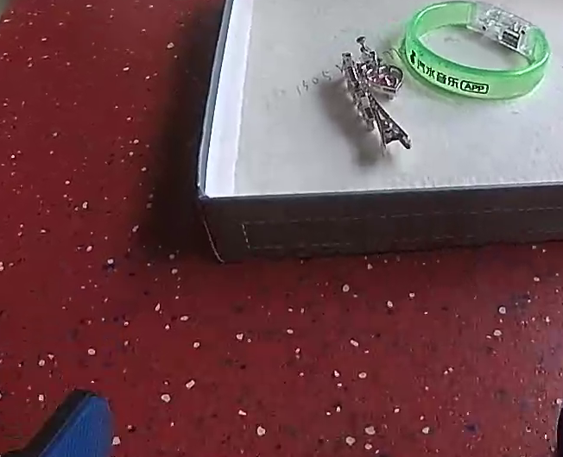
Which of point column 424, row 61 or point column 208, row 382 is the shorter distance from the camera?
point column 208, row 382
Compare the depth of point column 184, row 62 and point column 59, row 11; which is closer to the camera?
point column 184, row 62
How much distance separates the camera from point column 337, row 129? [inches]
9 in
